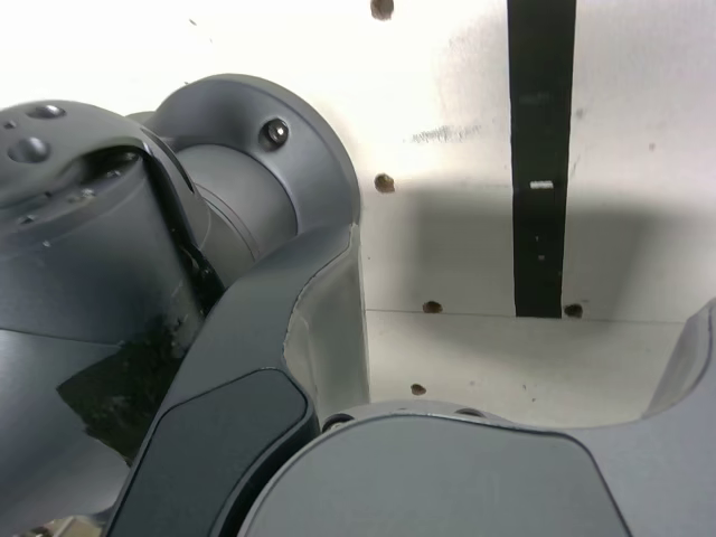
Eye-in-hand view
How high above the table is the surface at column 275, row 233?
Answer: 3.9 cm
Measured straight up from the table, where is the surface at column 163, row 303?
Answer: 10.3 cm
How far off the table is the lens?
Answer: 16.8 cm
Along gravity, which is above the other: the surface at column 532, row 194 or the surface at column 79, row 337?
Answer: The surface at column 79, row 337
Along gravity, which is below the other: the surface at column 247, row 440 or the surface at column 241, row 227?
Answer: The surface at column 241, row 227
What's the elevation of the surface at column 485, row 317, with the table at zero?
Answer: 0.0 cm
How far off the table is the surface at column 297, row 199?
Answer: 2.1 cm
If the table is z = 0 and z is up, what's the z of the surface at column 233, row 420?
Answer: 13.6 cm
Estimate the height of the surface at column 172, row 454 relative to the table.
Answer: 14.3 cm
